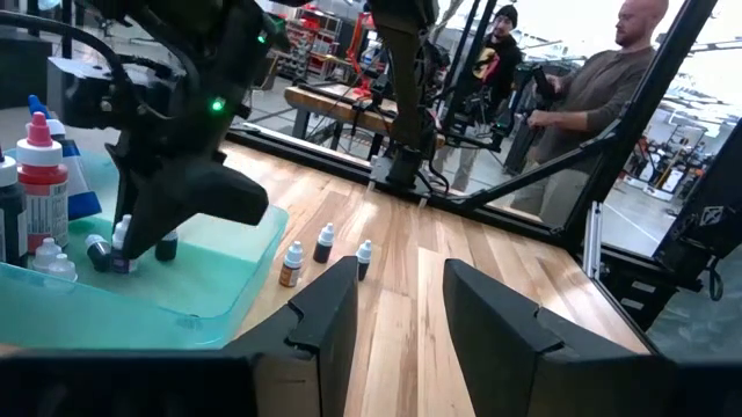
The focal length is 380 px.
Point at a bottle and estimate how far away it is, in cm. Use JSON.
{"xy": [292, 261], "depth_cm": 37.2}
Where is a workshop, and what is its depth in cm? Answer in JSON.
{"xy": [375, 204], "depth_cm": 68.6}
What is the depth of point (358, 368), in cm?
31.1
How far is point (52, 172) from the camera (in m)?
0.301
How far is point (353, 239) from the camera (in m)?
0.528
